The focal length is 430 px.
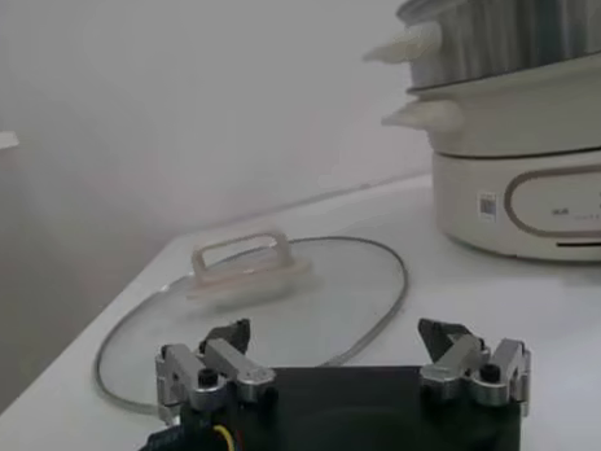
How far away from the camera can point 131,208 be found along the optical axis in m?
0.757

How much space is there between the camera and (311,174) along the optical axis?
0.725 m

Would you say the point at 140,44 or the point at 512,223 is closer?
the point at 512,223

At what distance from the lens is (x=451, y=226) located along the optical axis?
395mm

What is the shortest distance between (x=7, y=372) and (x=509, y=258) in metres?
0.973

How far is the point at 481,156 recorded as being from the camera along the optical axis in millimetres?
332

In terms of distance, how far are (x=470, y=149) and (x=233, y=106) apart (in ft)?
1.494

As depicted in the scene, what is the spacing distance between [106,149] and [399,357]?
0.637 meters

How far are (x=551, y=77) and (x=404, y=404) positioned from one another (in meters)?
0.232

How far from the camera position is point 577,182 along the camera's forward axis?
0.926 feet

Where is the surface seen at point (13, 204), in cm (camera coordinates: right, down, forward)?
(-50.9, -3.8, 76.6)

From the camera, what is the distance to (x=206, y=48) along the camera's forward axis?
67.4 centimetres

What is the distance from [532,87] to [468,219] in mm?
123

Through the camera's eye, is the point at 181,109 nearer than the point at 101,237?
Yes

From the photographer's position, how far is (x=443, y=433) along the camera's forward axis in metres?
0.135

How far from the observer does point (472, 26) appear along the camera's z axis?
0.294m

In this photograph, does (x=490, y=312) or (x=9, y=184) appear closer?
(x=490, y=312)

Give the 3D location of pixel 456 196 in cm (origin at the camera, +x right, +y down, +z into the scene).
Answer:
(13.9, -2.6, 37.2)

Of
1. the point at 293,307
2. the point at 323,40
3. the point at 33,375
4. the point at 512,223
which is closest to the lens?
the point at 512,223

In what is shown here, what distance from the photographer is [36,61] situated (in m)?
0.692

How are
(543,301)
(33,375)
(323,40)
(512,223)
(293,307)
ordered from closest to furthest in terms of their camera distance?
(543,301)
(512,223)
(293,307)
(323,40)
(33,375)

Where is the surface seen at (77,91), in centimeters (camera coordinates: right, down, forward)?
(-36.4, -21.9, 70.3)

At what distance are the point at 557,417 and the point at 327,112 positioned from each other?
0.572 m
